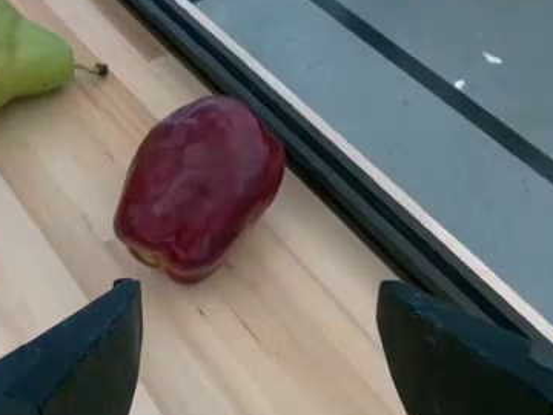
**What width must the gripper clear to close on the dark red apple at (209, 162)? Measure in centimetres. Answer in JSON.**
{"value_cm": 8.1}

